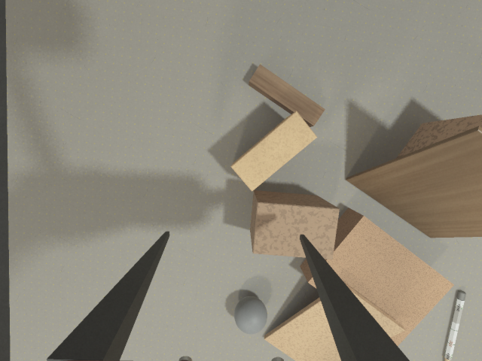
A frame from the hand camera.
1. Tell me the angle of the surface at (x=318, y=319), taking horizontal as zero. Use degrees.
20
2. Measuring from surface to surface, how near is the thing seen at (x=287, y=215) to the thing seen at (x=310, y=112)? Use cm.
7.9
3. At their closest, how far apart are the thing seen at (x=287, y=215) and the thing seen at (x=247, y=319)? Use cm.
7.8
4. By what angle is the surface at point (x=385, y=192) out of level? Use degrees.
64
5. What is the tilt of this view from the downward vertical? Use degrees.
7
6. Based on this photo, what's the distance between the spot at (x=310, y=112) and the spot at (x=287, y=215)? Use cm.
11.8
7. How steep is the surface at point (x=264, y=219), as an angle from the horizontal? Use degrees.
0
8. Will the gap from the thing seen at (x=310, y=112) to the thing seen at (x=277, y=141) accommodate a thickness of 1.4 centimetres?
No.
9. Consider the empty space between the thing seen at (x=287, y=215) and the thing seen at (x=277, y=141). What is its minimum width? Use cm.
1.0
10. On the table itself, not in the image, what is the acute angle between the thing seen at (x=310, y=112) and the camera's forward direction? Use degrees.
56
